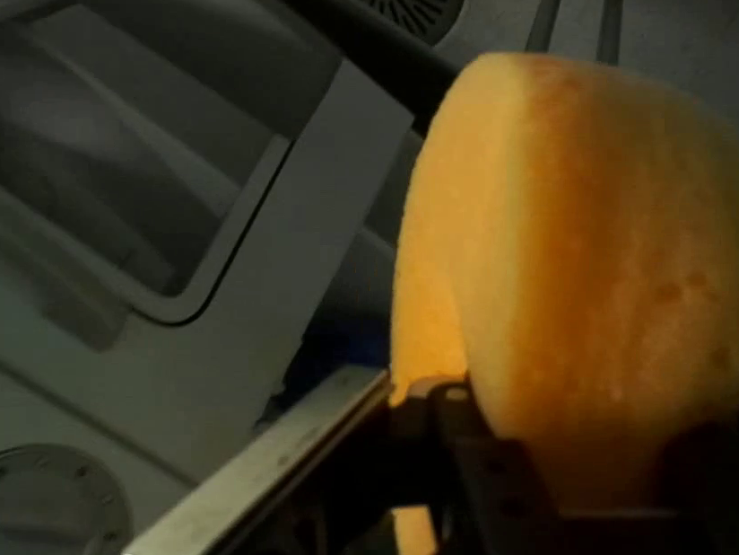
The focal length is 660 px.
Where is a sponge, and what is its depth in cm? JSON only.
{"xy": [599, 281], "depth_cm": 9.6}
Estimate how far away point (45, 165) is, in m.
0.28
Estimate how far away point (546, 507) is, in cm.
8.8
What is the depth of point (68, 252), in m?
0.24
